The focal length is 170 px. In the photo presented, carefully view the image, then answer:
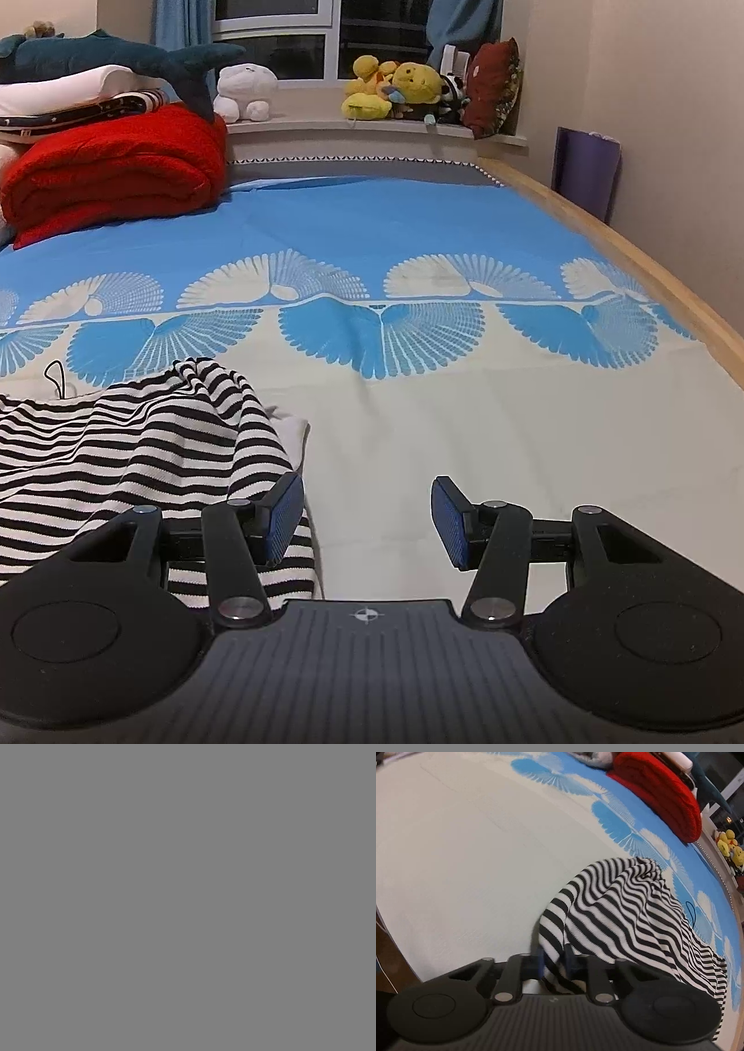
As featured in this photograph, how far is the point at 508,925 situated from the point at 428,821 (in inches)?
8.86

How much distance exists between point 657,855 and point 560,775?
385 millimetres

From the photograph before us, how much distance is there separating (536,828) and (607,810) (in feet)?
0.865

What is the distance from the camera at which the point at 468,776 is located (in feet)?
0.922

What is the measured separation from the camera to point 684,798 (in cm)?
50.9

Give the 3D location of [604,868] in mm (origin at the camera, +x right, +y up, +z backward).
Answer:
(65, 50, -219)

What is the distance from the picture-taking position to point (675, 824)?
64.0 cm

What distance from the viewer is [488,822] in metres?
0.236

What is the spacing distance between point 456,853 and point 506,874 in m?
0.078

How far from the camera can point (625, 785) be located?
25.70 inches

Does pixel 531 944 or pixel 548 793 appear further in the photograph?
pixel 548 793

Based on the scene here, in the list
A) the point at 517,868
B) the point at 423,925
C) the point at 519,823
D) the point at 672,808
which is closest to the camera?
the point at 423,925

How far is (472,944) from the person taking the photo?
0.514 ft

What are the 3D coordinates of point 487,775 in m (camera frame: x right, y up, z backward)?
(-0.168, 0.321, -0.306)

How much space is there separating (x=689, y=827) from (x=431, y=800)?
3.279ft

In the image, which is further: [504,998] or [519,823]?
[519,823]

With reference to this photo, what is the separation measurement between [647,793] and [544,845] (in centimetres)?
75.5

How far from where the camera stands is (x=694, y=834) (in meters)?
0.606

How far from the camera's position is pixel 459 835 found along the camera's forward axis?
0.207 metres

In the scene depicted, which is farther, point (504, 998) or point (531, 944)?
point (531, 944)

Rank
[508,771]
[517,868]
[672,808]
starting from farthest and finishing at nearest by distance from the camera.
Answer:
1. [672,808]
2. [508,771]
3. [517,868]

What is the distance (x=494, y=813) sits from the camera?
252 mm

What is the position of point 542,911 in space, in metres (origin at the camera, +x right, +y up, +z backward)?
(-0.016, -0.007, -0.203)
